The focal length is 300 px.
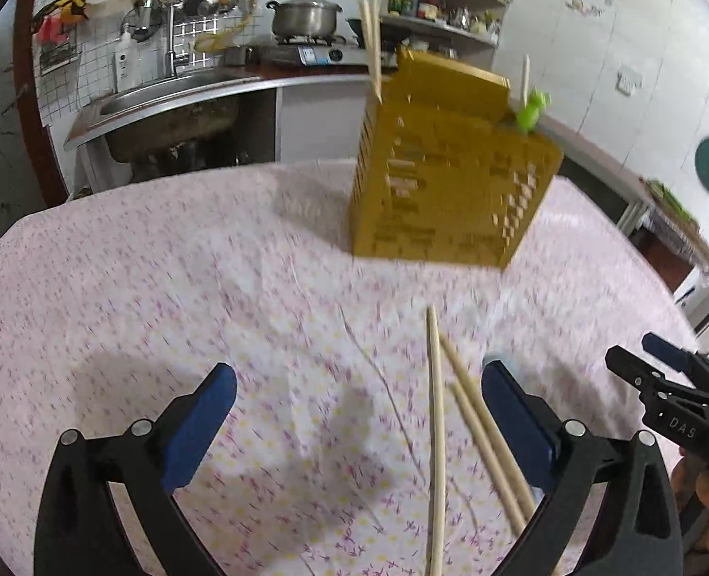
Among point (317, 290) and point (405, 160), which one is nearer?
point (405, 160)

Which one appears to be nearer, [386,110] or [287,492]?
[287,492]

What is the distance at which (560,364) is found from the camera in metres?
0.20

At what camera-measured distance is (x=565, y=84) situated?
108.6 centimetres

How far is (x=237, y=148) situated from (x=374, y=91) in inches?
43.63

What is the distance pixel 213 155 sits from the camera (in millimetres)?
1102

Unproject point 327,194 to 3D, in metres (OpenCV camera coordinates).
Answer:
(-0.029, -0.098, 0.304)

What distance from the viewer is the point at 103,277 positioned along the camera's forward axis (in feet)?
0.63

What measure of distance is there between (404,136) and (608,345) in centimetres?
27.4

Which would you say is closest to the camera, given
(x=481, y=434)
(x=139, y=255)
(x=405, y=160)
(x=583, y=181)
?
(x=481, y=434)

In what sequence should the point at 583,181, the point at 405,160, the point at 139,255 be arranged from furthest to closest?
the point at 583,181, the point at 139,255, the point at 405,160

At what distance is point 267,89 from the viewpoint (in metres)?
0.73

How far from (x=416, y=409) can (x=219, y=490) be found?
12.4cm

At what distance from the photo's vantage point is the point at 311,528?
0.381 ft

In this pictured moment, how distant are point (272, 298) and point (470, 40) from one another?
6.849 ft

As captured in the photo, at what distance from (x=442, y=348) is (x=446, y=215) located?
0.10 metres

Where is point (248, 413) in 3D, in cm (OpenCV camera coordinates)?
(-6.1, 7.2, 15.4)

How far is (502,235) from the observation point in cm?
23.7

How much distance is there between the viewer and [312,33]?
781 mm

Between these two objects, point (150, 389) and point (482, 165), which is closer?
point (150, 389)

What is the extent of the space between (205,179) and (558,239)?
1.459ft

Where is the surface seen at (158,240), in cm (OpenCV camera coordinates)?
(-17.9, -4.3, 22.9)

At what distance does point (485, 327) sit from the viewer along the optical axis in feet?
0.71
